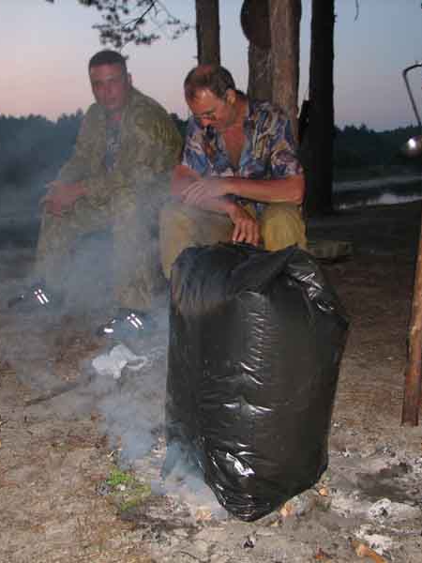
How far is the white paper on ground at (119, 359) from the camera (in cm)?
338.1
